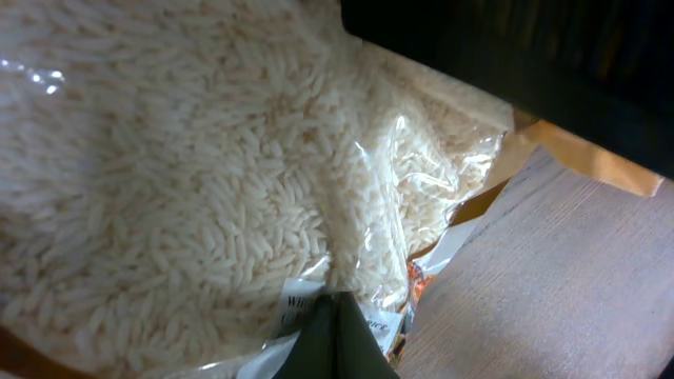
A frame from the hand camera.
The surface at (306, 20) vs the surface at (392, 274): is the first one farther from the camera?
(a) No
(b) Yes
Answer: a
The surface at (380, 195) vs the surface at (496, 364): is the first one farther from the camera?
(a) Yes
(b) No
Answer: b
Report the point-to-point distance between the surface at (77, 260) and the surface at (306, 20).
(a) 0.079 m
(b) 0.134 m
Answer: a
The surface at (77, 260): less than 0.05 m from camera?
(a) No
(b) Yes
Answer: a
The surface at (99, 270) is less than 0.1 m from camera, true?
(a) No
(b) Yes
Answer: b
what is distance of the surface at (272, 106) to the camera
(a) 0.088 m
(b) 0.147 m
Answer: a
